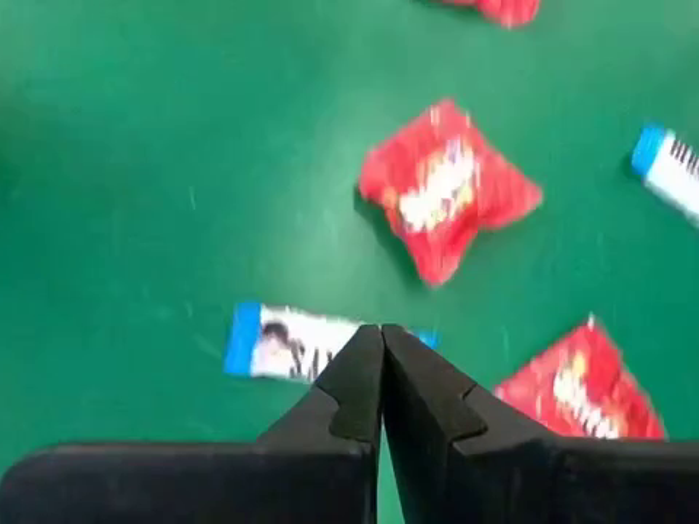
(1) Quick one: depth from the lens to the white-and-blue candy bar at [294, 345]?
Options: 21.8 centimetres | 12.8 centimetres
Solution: 21.8 centimetres
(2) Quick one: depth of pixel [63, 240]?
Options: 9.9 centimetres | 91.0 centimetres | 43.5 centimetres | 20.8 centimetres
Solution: 20.8 centimetres
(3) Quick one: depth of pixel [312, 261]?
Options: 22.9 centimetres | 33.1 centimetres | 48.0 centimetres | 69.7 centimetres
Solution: 22.9 centimetres
